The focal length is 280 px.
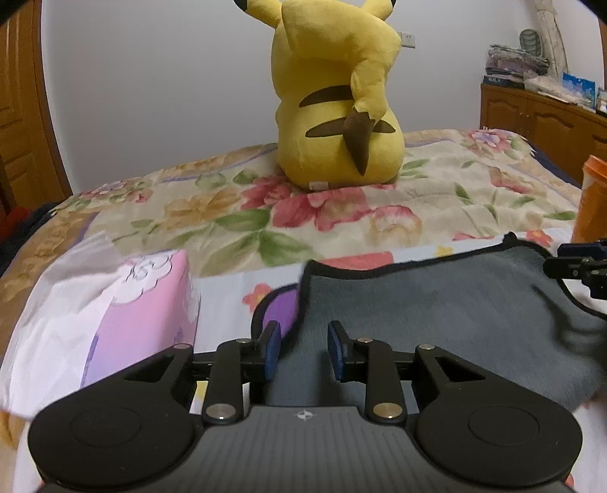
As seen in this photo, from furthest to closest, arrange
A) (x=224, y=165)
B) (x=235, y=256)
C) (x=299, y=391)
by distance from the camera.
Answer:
(x=224, y=165) → (x=235, y=256) → (x=299, y=391)

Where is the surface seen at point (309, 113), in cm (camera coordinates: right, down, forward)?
(0.4, -24.0, 41.0)

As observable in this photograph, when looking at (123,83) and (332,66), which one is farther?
(123,83)

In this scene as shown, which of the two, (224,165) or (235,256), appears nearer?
(235,256)

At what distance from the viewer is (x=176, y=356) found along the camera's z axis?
87mm

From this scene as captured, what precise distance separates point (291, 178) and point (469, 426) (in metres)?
0.47

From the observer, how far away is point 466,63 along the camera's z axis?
3.875 feet

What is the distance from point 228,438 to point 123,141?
1.62m

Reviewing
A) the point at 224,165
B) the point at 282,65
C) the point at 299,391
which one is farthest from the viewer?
the point at 224,165

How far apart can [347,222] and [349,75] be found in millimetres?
238

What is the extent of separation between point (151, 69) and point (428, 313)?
5.013 feet

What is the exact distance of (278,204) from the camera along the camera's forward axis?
41.7 centimetres

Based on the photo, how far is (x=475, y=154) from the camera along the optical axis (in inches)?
24.18

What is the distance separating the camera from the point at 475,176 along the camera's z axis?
496mm

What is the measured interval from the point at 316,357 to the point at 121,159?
1578 millimetres

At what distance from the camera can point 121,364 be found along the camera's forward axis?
11.6cm

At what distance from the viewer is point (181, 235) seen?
0.39 metres

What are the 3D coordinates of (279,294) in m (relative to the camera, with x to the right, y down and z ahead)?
(-0.022, 0.026, 0.226)

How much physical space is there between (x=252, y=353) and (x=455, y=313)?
161mm

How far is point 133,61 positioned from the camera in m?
0.93

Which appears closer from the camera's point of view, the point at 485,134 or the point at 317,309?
the point at 317,309

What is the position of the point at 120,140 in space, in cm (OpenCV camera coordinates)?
(-98.6, -64.7, 115.8)

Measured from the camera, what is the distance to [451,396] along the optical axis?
0.06 meters
